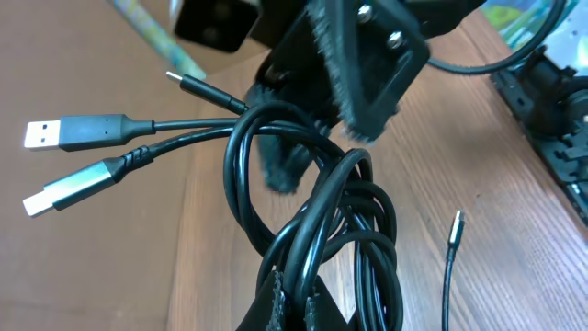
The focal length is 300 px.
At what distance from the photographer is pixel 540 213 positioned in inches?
17.32

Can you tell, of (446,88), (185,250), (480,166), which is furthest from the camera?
(185,250)

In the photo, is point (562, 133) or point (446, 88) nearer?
point (562, 133)

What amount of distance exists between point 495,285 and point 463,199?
13.4 cm

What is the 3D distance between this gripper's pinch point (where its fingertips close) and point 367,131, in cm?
6.5

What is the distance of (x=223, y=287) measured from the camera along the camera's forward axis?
1.983 ft

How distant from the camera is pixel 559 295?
15.40 inches

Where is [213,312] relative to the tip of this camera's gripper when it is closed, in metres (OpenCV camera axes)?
(-0.160, 0.255, 0.493)

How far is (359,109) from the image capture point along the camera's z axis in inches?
4.95

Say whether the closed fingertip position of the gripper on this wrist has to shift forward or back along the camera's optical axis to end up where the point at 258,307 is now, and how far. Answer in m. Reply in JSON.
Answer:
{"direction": "back", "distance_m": 0.033}

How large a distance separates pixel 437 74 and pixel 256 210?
481 millimetres

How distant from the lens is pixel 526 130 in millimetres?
479

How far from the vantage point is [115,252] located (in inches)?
22.51

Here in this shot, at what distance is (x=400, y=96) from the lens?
0.143m

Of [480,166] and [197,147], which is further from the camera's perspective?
[197,147]

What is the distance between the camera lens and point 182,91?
0.923 meters

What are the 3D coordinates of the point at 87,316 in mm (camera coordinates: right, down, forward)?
(-347, 252, 494)

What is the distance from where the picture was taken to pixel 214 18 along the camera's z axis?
0.535 ft

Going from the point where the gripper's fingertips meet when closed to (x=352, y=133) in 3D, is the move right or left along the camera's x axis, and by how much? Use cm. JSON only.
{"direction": "right", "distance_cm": 2.5}

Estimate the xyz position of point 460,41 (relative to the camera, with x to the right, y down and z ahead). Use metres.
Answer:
(0.357, -0.267, 0.638)

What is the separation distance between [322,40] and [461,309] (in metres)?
0.455

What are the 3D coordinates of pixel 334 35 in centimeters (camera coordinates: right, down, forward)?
(1.7, -5.6, 12.7)

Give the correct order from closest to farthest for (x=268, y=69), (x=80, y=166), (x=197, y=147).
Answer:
(x=268, y=69) → (x=80, y=166) → (x=197, y=147)

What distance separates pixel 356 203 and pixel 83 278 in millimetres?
570

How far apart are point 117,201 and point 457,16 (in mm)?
648

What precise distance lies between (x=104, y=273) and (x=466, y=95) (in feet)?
2.490
